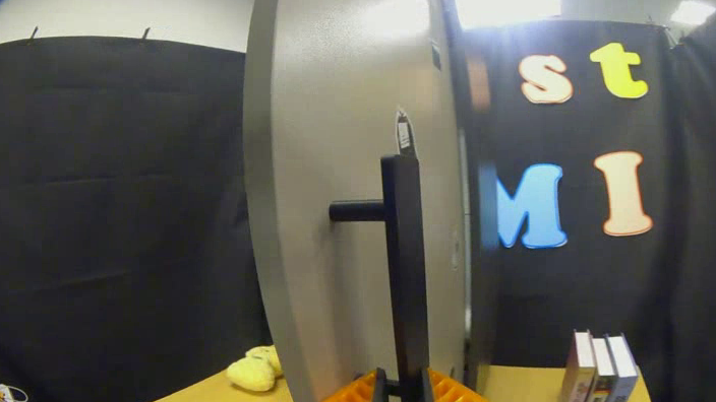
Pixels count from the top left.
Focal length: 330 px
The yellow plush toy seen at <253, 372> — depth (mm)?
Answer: 694 mm
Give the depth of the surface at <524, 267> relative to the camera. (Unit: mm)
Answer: 888 mm
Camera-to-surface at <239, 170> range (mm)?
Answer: 1283 mm
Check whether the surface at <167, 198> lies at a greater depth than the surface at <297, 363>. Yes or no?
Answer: yes
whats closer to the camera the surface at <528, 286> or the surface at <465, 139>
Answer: the surface at <465, 139>
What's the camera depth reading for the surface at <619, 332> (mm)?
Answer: 703 mm
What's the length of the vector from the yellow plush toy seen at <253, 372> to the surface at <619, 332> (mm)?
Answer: 1059 mm
